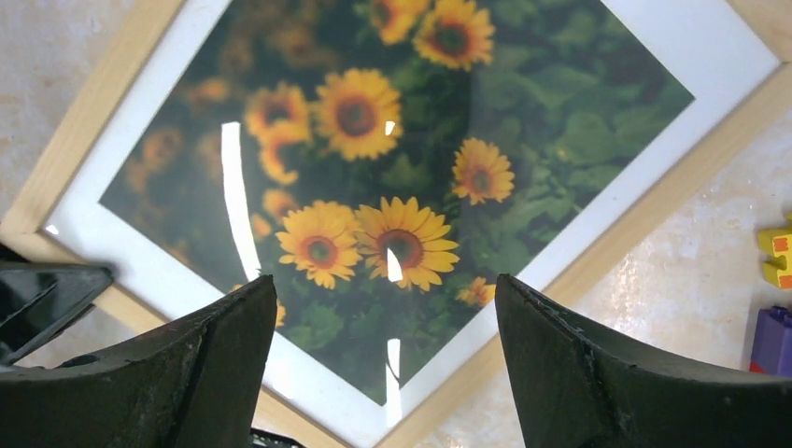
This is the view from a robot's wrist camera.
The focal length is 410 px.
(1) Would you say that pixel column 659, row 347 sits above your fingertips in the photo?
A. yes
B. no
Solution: B
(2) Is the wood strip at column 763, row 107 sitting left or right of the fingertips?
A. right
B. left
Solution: A
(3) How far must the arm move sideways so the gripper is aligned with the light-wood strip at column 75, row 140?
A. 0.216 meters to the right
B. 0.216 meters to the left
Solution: B
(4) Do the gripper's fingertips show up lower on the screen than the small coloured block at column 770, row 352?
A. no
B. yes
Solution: A
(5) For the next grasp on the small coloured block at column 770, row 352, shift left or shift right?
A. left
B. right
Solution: B
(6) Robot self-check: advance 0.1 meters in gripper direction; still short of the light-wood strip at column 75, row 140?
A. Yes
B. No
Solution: A
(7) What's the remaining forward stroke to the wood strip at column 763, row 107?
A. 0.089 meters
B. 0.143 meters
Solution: B
